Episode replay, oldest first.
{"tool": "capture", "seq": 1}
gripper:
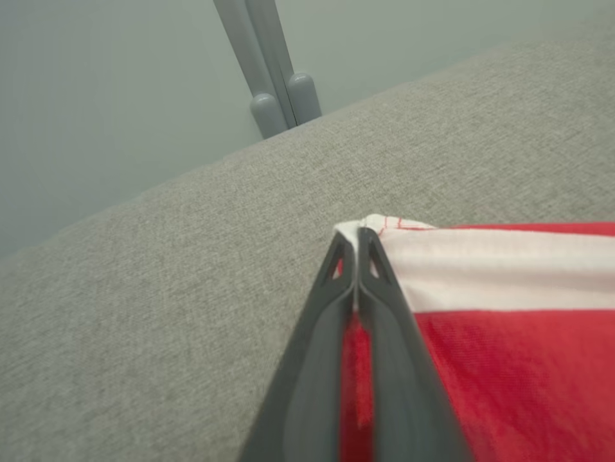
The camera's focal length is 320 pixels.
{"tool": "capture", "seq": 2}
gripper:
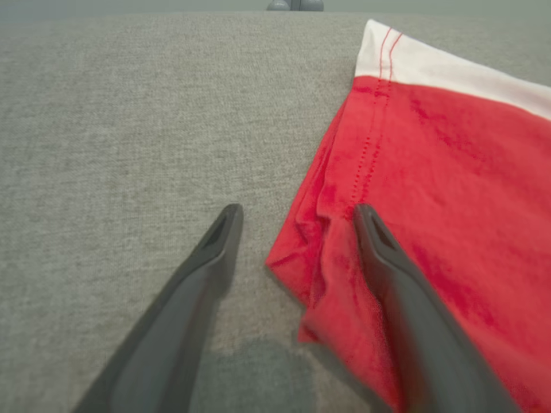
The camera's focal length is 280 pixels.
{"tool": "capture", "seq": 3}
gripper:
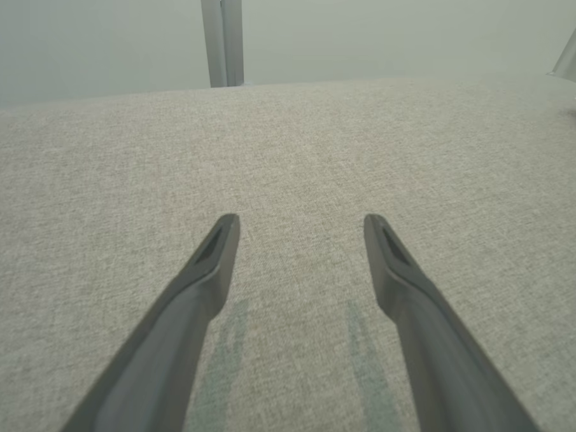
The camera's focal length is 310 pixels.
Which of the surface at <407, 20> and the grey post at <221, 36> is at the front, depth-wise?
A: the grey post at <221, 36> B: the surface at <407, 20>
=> A
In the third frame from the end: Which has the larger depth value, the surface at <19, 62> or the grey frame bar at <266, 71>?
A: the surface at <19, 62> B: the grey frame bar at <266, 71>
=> B
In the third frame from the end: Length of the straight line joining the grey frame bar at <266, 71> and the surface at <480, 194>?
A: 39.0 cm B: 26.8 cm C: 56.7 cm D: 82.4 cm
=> A
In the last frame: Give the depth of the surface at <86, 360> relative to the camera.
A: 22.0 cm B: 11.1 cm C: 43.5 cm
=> B
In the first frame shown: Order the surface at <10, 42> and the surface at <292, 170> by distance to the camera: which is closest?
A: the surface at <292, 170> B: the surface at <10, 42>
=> A
